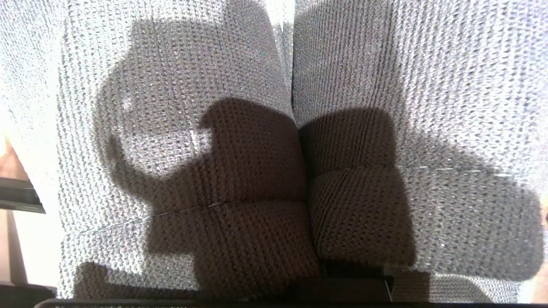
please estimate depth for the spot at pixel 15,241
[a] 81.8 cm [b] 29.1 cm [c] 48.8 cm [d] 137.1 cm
[b]

